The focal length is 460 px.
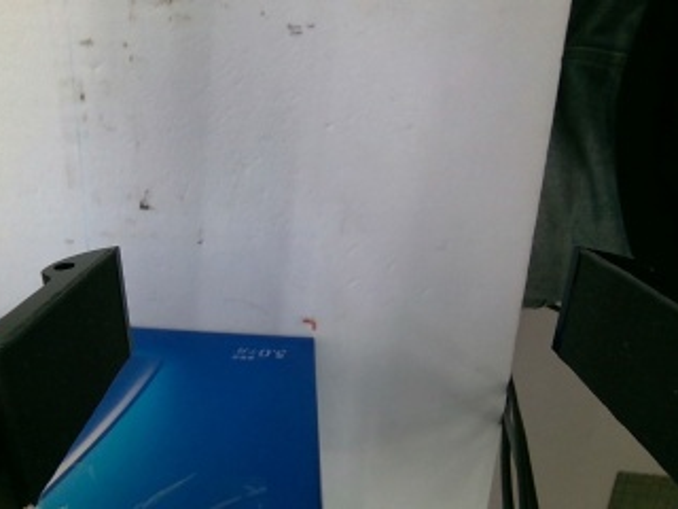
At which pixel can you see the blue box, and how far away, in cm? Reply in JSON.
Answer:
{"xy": [202, 435], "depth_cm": 20.6}

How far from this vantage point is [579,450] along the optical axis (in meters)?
1.124

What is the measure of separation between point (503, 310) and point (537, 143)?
113mm

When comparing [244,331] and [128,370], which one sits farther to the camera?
[244,331]

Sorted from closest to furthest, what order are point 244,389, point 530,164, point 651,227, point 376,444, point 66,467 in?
point 66,467
point 244,389
point 530,164
point 376,444
point 651,227

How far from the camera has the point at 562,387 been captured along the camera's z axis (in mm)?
1074

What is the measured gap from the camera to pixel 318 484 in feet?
0.609

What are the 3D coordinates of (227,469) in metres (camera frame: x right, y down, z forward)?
(-0.046, 0.089, 0.187)

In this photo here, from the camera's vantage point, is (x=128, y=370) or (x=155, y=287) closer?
(x=128, y=370)

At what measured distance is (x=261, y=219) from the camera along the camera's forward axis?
299 millimetres

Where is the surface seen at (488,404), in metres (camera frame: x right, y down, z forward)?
(0.108, 0.109, 0.345)

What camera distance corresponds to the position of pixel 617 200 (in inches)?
15.42

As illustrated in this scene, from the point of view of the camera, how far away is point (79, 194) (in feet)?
0.938

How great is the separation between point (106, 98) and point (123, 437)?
0.655 ft

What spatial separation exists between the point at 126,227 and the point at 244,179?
8.6 cm

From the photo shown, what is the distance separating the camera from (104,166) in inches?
11.14

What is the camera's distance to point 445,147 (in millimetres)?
298

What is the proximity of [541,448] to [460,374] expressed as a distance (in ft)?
3.097
